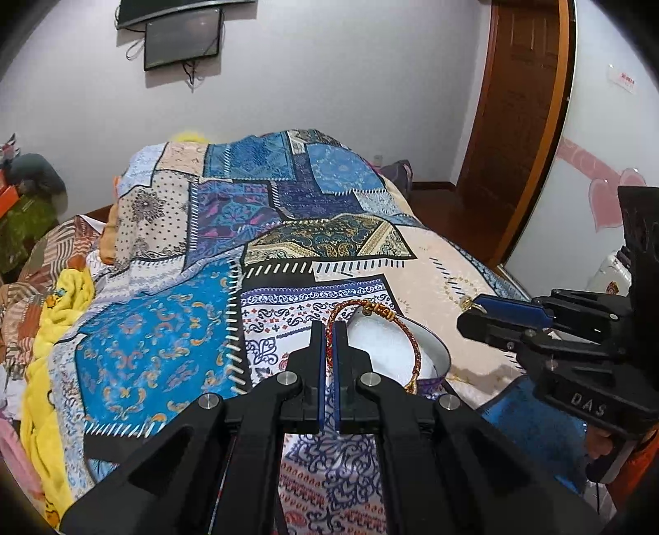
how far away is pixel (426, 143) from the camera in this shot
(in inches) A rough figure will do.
The depth is 69 in.
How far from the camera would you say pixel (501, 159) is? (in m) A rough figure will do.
1.44 m, roughly.
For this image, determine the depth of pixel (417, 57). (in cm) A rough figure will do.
About 120 cm.
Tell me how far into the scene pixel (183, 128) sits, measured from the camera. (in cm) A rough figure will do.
Close to 105 cm.
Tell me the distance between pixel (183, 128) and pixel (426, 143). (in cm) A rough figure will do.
About 172 cm.
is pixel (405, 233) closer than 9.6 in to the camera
No
